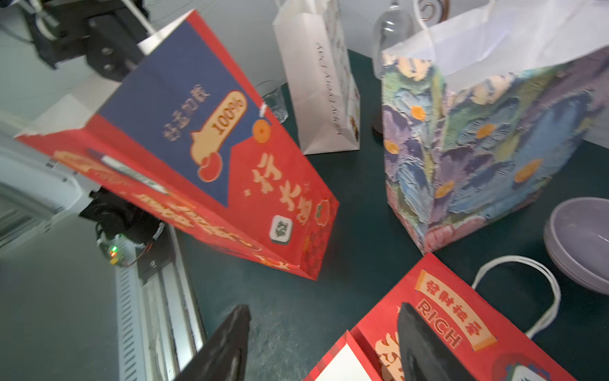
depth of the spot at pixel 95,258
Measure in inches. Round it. That's 22 in.
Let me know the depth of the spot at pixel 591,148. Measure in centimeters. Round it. Looks like 39 cm.
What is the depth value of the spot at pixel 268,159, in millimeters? Somewhere near 263 mm.
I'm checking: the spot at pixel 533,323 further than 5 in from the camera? Yep.
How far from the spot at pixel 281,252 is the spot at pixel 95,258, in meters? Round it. It comes to 0.51 m.
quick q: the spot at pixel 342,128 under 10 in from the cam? Nope.
